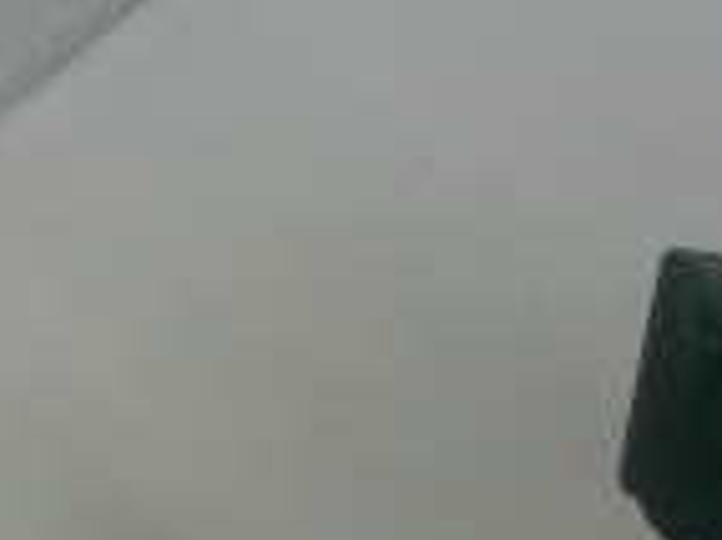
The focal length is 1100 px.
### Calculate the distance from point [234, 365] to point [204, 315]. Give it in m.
around 0.012 m

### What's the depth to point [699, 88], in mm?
around 237 mm

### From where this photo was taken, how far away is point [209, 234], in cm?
around 20.3 cm

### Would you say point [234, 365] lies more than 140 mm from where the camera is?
yep

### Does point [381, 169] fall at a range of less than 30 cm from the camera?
yep

